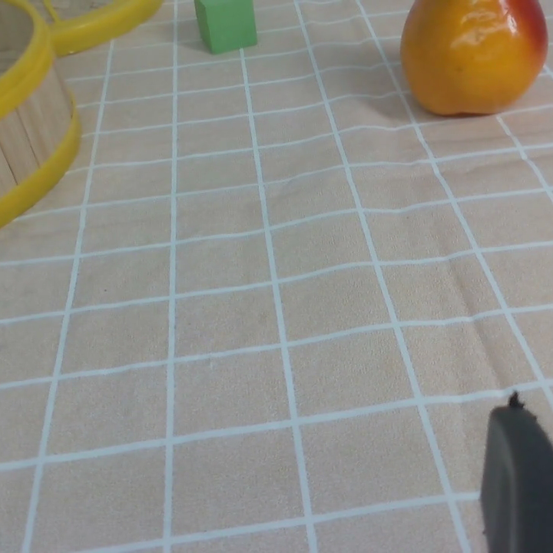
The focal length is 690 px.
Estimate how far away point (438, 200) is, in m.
0.36
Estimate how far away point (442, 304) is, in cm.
30.4
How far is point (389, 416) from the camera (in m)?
0.26
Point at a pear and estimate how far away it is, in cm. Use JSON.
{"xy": [472, 53], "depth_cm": 37.7}
